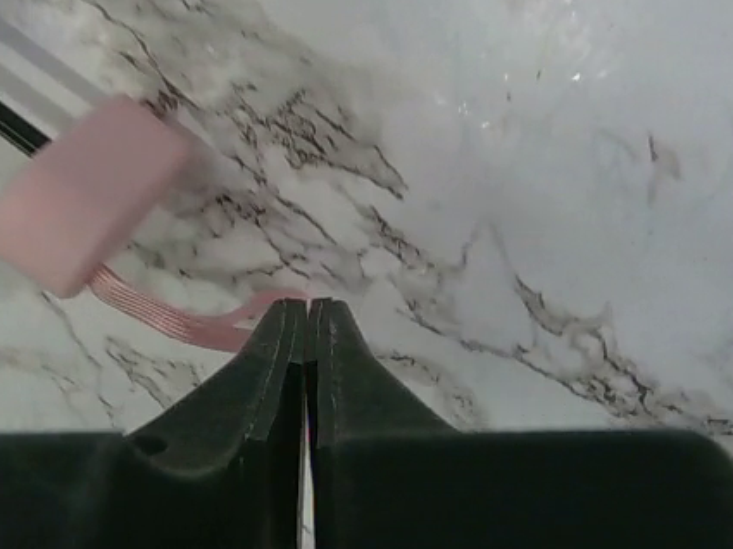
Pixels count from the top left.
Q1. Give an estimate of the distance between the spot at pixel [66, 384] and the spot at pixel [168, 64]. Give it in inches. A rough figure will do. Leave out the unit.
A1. 4

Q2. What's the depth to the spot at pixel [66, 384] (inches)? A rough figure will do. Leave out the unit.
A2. 8

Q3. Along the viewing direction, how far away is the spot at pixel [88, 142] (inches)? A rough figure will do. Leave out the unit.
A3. 6

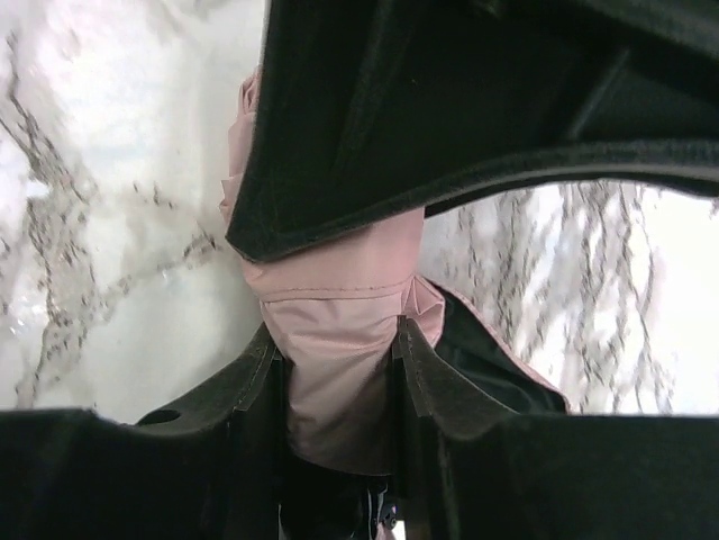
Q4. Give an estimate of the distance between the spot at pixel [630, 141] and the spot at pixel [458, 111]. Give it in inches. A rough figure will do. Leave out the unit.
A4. 1

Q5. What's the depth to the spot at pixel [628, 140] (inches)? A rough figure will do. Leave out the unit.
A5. 3

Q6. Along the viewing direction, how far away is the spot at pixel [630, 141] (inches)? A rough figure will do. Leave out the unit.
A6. 3

